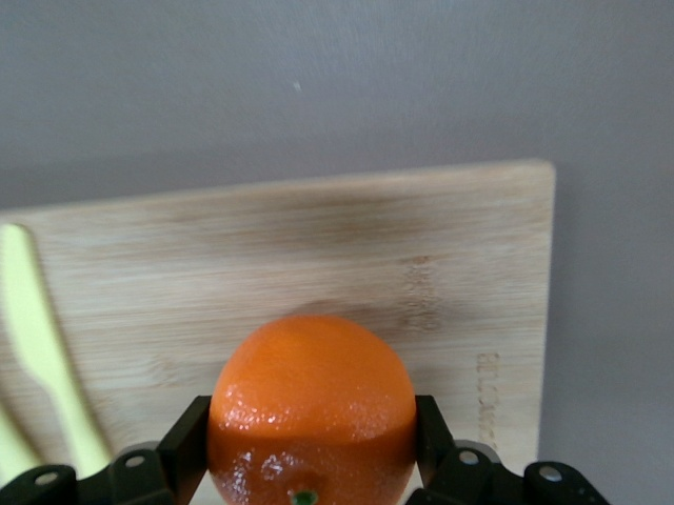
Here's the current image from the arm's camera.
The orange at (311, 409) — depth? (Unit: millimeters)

It's 123 millimeters away.

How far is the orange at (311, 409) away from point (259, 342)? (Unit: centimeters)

My estimate is 3.1 centimeters.

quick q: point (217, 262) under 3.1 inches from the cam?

nope

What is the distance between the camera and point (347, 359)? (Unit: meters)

About 0.134 meters from the camera.

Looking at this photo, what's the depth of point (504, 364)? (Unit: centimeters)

The depth is 18.9 centimeters.

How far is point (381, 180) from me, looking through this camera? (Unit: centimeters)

Maybe 16.5 centimeters.

